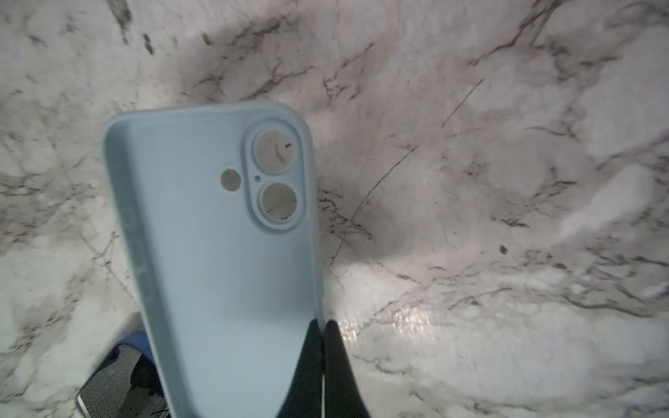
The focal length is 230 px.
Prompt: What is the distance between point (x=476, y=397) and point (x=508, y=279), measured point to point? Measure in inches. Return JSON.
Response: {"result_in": 2.5}

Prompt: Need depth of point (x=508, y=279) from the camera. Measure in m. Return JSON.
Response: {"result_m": 0.111}

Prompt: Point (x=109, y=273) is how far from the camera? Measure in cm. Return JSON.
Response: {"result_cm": 13.7}

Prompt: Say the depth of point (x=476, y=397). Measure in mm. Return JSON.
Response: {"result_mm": 122}

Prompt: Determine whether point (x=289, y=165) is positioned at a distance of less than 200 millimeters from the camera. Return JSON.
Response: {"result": true}

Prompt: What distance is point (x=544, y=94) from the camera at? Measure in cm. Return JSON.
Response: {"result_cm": 9.7}

